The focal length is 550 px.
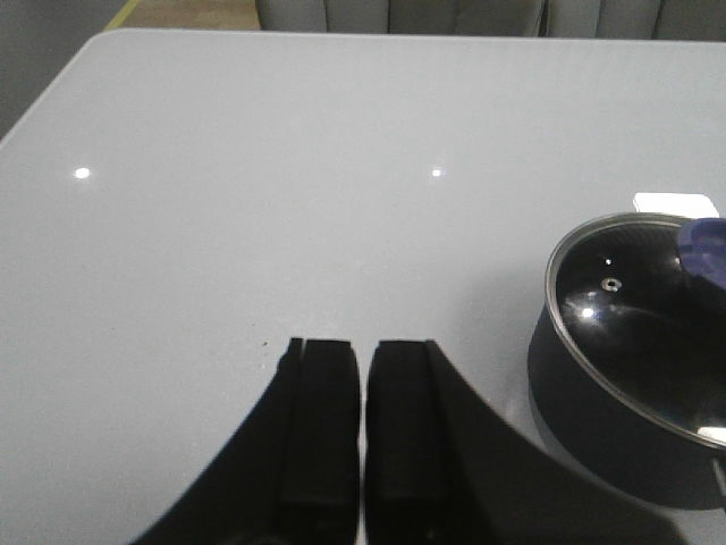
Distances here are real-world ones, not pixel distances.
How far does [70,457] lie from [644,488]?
1.134ft

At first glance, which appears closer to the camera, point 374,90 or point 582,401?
point 582,401

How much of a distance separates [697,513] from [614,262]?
0.15 meters

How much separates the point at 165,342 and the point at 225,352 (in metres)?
0.05

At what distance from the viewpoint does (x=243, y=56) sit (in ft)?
2.46

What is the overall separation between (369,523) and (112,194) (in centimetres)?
52.6

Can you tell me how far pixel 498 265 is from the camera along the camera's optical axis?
47.4 cm

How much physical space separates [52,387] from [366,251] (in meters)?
0.26

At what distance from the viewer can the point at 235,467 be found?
76mm

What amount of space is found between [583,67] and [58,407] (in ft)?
2.30

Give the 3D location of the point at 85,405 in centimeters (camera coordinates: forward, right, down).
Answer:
(37.9, -18.8, 10.7)

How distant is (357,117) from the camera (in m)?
0.64

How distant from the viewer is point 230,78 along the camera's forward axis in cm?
70.6

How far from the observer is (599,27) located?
1039 mm

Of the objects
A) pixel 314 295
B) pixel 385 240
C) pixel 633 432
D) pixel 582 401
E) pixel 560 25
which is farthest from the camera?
pixel 560 25

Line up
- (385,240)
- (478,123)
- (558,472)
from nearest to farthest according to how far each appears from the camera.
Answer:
1. (558,472)
2. (385,240)
3. (478,123)

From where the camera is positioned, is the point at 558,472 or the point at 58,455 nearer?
the point at 558,472

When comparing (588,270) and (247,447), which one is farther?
(588,270)

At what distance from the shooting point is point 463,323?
426mm

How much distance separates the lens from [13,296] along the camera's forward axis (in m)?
0.45

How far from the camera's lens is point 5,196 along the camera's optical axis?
533 millimetres

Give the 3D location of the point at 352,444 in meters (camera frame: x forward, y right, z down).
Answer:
(0.084, -0.002, 0.030)

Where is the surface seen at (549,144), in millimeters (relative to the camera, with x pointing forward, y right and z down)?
(609, 202, -112)
